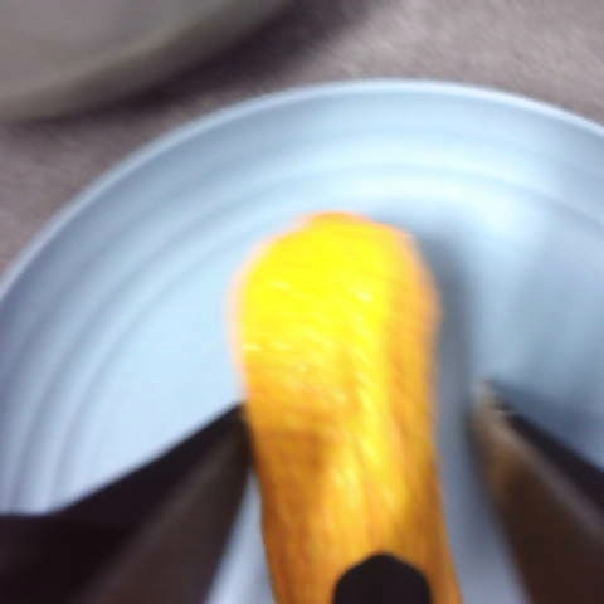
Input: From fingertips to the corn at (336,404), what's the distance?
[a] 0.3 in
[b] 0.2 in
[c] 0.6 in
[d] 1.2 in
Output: d
